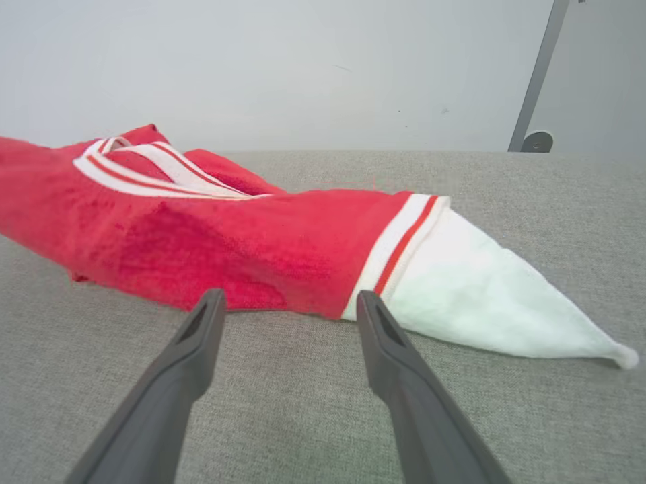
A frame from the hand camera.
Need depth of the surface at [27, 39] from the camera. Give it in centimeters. 49.6 cm
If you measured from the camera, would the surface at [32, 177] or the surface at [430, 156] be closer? the surface at [32, 177]
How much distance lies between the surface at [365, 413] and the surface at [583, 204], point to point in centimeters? 21.7 cm
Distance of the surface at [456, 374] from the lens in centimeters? 16.4 cm
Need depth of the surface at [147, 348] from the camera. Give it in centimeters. 18.0 cm
